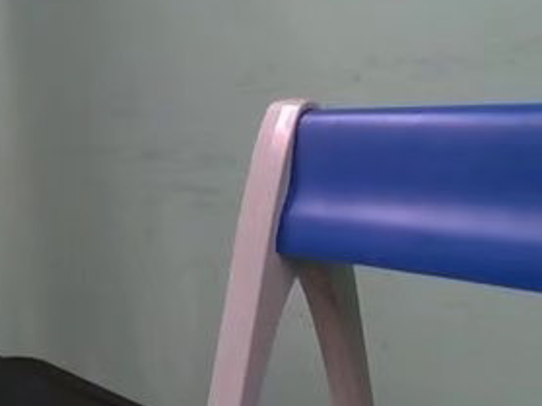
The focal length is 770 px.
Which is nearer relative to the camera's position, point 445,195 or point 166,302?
point 445,195

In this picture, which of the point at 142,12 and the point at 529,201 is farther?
the point at 142,12

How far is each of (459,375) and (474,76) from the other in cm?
28.8

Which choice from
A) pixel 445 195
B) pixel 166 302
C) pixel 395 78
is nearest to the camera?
pixel 445 195

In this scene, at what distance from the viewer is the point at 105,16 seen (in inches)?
44.15

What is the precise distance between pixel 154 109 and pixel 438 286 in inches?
19.30

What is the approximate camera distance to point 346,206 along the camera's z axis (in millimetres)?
336

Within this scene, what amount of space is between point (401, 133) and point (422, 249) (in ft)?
0.16

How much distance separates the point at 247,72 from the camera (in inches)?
36.59

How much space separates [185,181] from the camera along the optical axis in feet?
3.42

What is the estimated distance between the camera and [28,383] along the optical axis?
0.76m

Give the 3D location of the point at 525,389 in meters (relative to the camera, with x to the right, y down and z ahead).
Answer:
(0.231, 0.171, 0.722)

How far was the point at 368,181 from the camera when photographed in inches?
13.06

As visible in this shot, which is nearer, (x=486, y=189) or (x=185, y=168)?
(x=486, y=189)

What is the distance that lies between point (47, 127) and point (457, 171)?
3.590 ft

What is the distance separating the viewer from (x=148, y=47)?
1062mm

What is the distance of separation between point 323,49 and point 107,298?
1.966 ft

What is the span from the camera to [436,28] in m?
0.74

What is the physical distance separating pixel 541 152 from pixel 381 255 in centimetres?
7.4

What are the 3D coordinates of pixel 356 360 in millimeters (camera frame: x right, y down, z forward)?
(45, 84, 412)

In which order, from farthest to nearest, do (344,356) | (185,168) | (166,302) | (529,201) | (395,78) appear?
(166,302), (185,168), (395,78), (344,356), (529,201)

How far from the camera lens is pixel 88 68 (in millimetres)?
1176

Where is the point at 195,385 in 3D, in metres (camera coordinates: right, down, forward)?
(-0.110, 0.264, 1.090)
